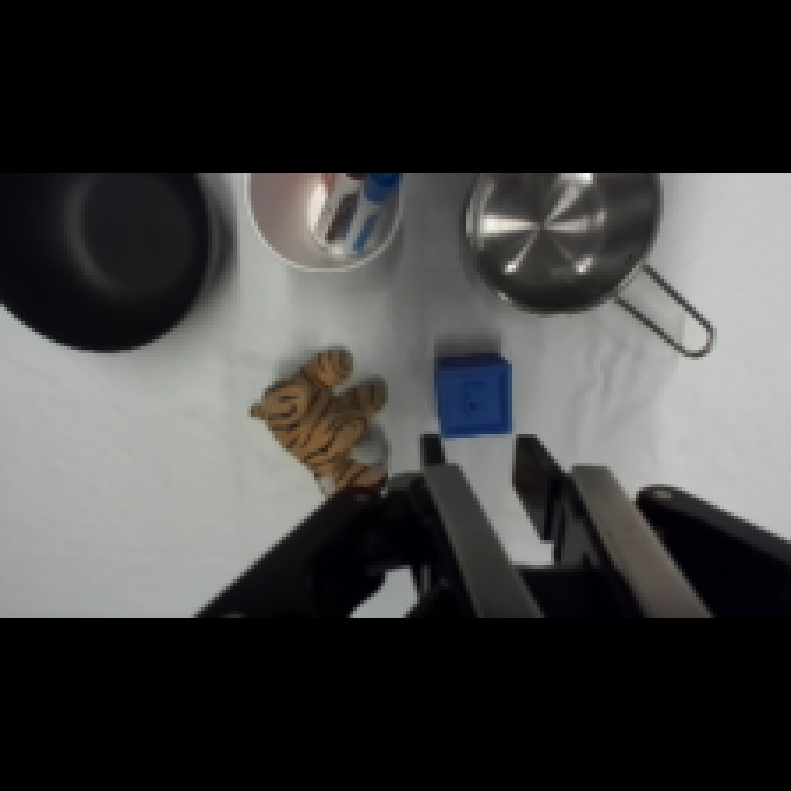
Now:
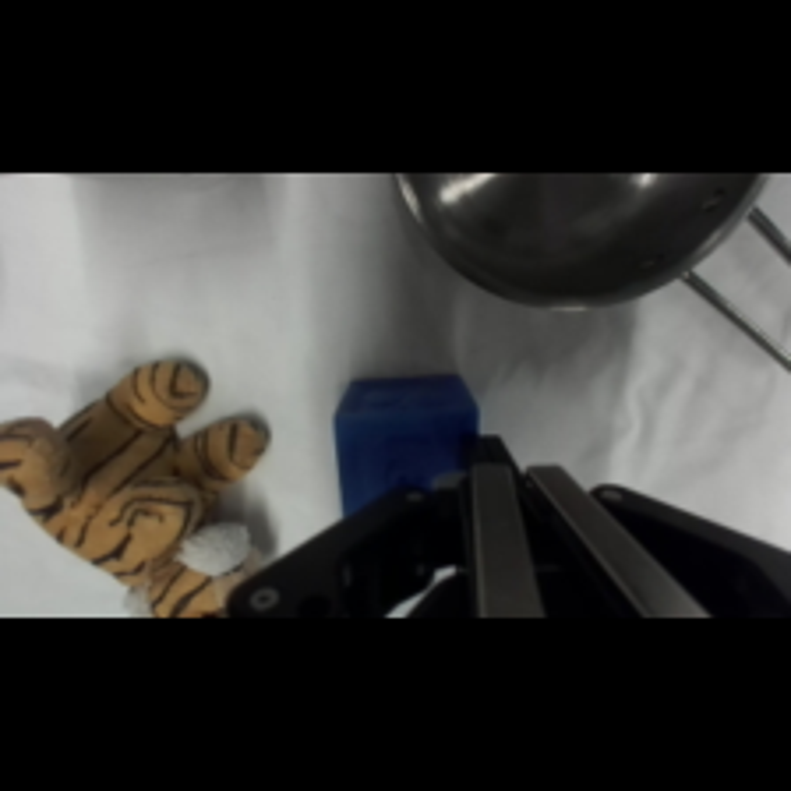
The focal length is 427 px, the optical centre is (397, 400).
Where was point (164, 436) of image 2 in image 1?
[329, 393]
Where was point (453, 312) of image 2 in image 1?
[494, 318]
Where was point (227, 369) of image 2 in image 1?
[364, 353]
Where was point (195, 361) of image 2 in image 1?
[347, 350]
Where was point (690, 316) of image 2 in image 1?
[627, 316]
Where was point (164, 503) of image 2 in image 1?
[355, 418]
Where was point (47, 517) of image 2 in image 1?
[290, 429]
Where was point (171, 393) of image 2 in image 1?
[340, 366]
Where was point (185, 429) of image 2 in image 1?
[338, 389]
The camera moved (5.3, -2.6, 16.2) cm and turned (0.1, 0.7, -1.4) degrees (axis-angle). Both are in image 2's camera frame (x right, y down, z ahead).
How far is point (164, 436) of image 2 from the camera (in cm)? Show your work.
In image 1: (329, 393)
Lens distortion: small
Corrected for the turn = (329, 393) rotated by (-0.1, -0.7, 1.4) degrees = (324, 392)
Shift in x = 324 - 164 = 160 px
Pixels from centre = 324 - 397 = -73 px
Depth = (focal length · move right - pixels from centre · move ahead) / shift = (427 · 5.3 - (-73) · 16.2) / 160 = (2263.1 - (-1182.6)) / 160 = 3445.7 / 160 = 21.5 cm
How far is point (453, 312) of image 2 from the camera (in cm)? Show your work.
In image 1: (494, 318)
Lens distortion: small
Corrected for the turn = (494, 318) rotated by (-0.1, -0.7, 1.4) degrees = (490, 321)
Shift in x = 490 - 453 = 37 px
Pixels from centre = 490 - 397 = 93 px
Depth = (focal length · move right - pixels from centre · move ahead) / shift = (427 · 5.3 - 93 · 16.2) / 37 = (2263.1 - 1506.6) / 37 = 756.5 / 37 = 20.4 cm
